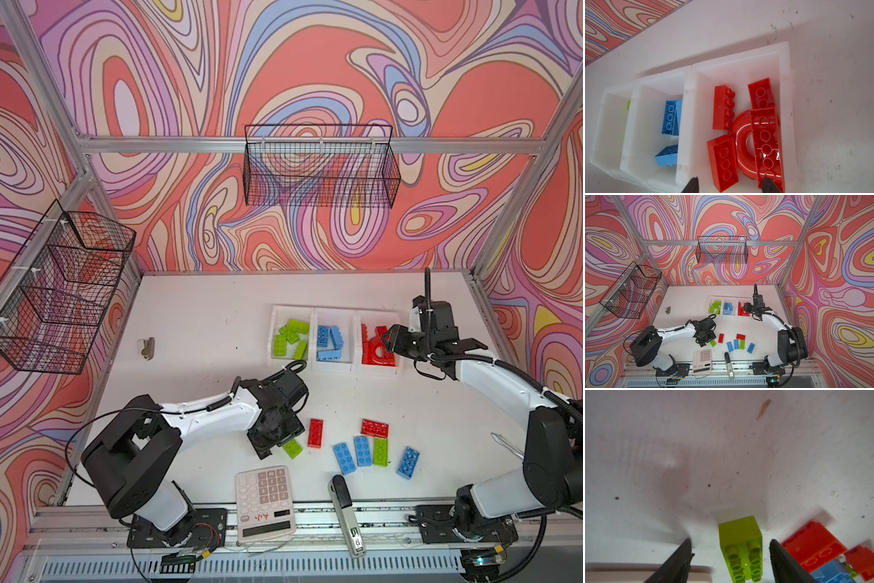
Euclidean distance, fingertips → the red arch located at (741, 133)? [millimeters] ~97mm.
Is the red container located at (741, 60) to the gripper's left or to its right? Right.
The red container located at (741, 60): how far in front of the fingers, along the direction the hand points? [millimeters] ~96mm.
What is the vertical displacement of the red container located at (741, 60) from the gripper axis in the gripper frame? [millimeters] Up by 66mm.
